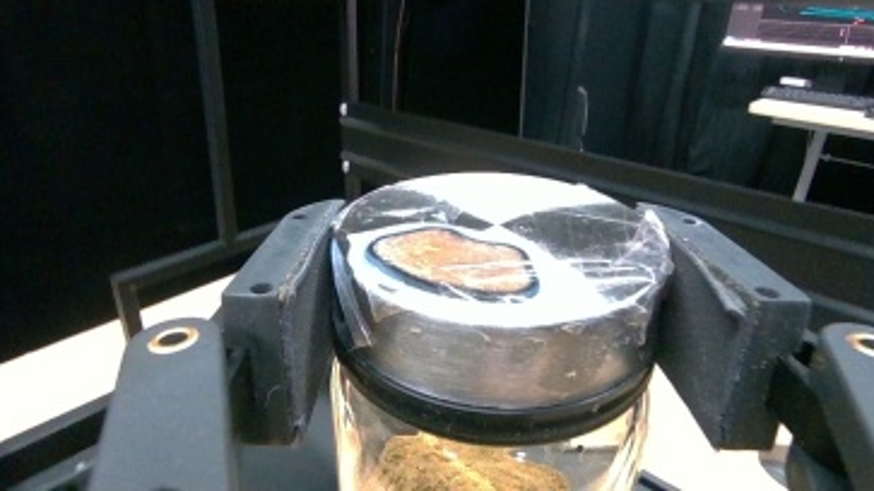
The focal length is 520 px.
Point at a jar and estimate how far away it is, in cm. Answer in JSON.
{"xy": [499, 275], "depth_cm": 8.2}
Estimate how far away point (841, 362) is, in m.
0.06
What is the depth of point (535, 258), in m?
0.09
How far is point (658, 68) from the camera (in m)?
2.00
